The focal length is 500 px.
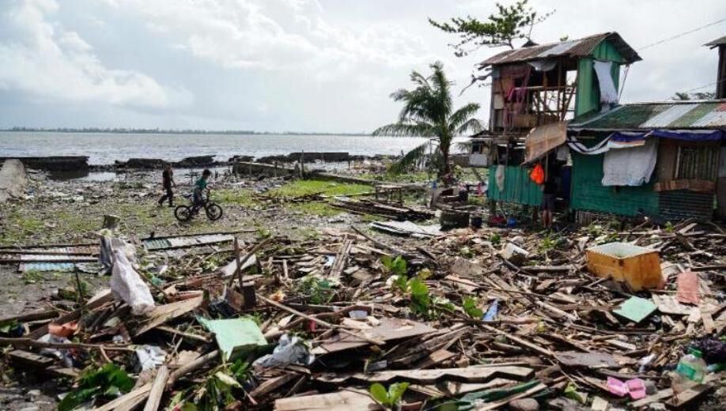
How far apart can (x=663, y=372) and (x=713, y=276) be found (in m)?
4.34

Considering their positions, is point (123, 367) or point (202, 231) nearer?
point (123, 367)

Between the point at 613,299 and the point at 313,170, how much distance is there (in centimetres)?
2739

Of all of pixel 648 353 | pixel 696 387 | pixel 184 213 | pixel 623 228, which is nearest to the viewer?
pixel 696 387

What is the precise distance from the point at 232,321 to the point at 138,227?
442 inches

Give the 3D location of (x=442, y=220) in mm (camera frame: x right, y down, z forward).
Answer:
(2587, 476, 16172)

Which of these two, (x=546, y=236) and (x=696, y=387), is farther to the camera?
(x=546, y=236)

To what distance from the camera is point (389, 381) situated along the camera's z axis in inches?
224

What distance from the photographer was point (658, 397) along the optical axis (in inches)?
221

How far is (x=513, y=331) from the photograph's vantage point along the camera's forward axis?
7.26 m

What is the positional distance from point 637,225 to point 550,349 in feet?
31.0

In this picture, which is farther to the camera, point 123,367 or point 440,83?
point 440,83

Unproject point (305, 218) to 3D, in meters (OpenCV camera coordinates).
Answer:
(-2.11, 0.48, 18.30)

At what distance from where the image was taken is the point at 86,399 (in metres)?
5.44

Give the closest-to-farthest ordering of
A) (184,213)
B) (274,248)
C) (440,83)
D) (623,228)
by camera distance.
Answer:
(274,248)
(623,228)
(184,213)
(440,83)

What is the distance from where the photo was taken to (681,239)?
36.8 ft

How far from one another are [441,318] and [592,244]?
235 inches

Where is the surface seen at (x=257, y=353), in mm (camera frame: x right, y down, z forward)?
(-1311, 1842, 6172)

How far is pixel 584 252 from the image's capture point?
36.7 ft

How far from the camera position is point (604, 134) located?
1591 centimetres

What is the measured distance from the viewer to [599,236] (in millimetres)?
12352

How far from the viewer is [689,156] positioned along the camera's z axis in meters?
14.2

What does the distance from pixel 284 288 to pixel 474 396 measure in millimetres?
4426
